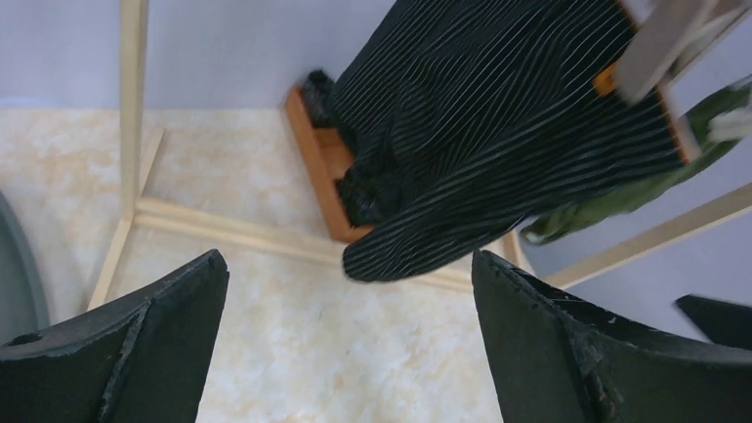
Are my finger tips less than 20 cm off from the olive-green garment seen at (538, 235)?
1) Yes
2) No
2)
